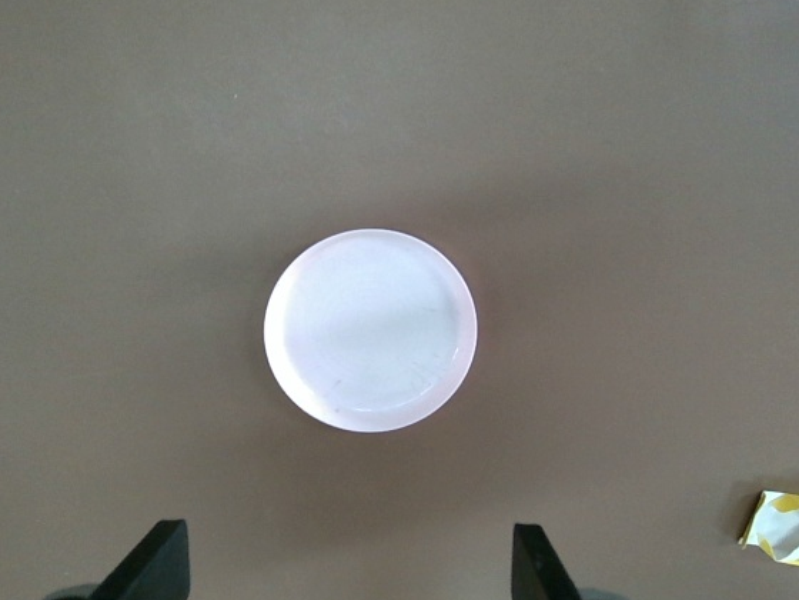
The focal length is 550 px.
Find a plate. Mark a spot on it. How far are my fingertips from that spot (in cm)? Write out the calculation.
Where the fingertips would meet: pixel (355, 536), depth ≈ 16.4 cm
Plate: pixel (370, 317), depth ≈ 48.9 cm
Ahead = object depth − fingertip depth = 48.9 − 16.4 = 32.5 cm
Right of the fingertips ≈ -0.8 cm
Down from the fingertips ≈ -7.5 cm
Straight-line distance = √(ahead² + right² + down²) = √(32.5² + (-0.8)² + (-7.5)²) = 33.4 cm
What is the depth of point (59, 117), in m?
0.42
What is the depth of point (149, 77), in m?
0.42
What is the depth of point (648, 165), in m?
0.47
